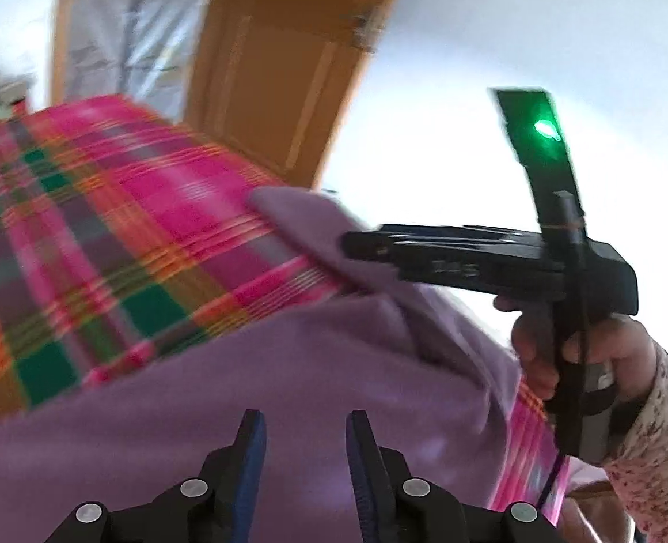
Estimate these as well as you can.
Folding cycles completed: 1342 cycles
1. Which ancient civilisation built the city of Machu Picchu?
Machu Picchu was built by the Inca.
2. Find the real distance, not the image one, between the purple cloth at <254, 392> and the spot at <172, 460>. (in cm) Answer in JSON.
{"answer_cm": 5.3}
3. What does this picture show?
A hand holds a black gripper-like device with a glowing green light over a purple cloth and a colourful plaid cover, with another gripper's two fingers at the bottom edge.
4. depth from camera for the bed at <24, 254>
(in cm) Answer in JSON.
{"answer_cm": 18.2}
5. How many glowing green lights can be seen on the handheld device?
One
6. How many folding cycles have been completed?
1342 folding cycles have been completed.
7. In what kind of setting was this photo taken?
Indoors, in a bedroom
